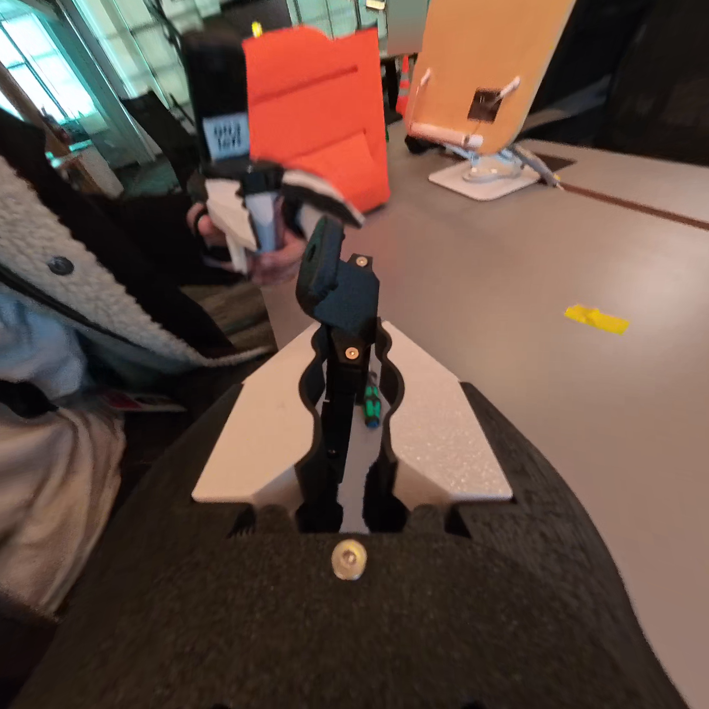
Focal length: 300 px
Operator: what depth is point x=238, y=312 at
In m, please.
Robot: Maybe 1.816 m.
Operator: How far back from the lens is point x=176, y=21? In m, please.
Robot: Roughly 4.772 m from the viewpoint.
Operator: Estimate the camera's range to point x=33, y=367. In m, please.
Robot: That's 0.263 m.
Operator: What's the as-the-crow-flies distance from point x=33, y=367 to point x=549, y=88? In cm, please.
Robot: It comes to 152.6 cm.
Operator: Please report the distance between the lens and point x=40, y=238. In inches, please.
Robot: Close to 9.7 in.
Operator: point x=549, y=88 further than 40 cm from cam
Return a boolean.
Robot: true
